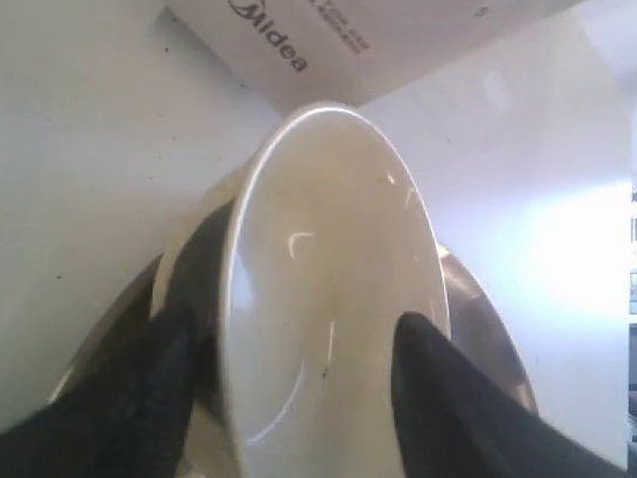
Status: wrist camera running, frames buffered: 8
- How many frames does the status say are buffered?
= 8 frames
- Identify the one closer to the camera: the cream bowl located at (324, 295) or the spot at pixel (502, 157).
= cream bowl located at (324, 295)
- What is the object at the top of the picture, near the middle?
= It is a pale grey box with the word Midea printed on it.
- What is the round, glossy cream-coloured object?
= It looks like a cream-coloured bowl.
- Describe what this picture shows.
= A glossy cream bowl is tilted between two dark gripper fingers above other round dishware on a white surface, with a pale box marked Midea nearby.
